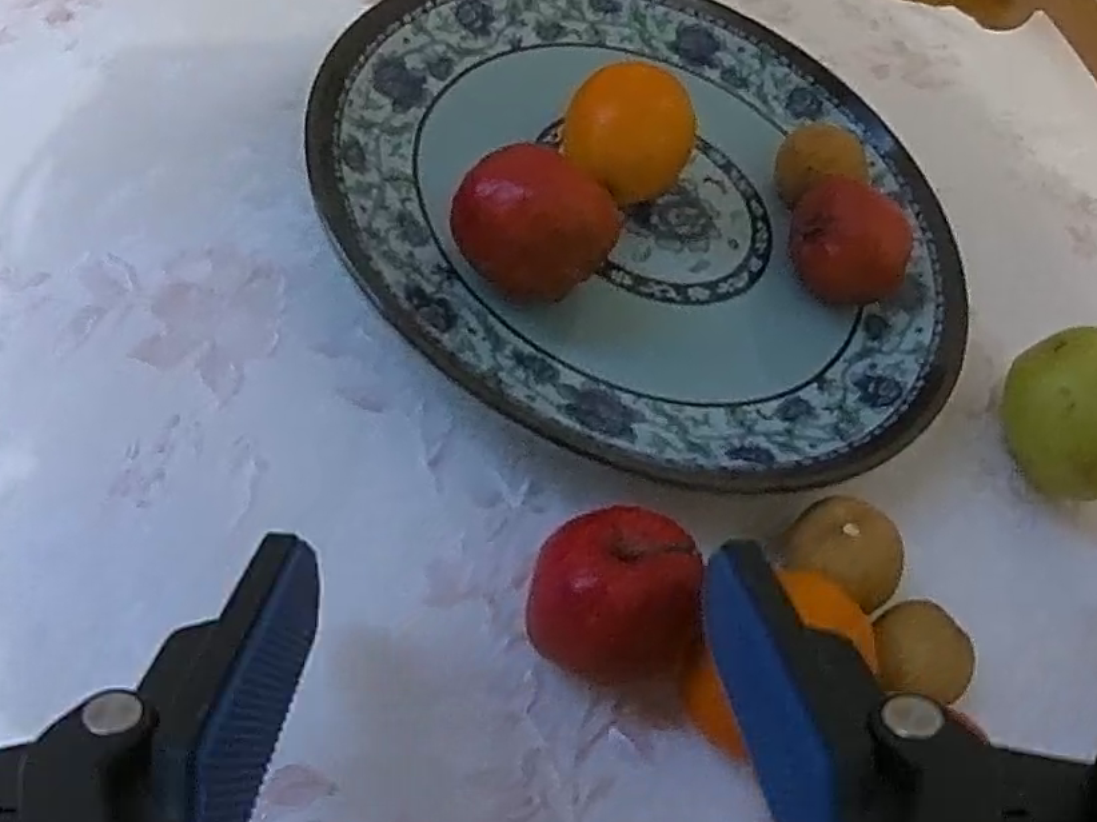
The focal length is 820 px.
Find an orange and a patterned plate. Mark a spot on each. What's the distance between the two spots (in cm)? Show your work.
Orange: at (631, 115), depth ≈ 18.2 cm
Patterned plate: at (690, 367), depth ≈ 17.9 cm
Gap in the image plane ≈ 5.9 cm
Depth gap = 18.2 − 17.9 = 0.3 cm
Total distance = √(gap in the image plane² + depth gap²) = √(5.9² + 0.3²) = 5.9 cm
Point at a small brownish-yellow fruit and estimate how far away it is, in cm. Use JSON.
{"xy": [840, 537], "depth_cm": 14.6}
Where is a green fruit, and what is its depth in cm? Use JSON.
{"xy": [1076, 410], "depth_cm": 16.6}
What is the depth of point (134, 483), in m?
0.140
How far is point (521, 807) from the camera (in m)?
0.124
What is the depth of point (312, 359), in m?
0.164
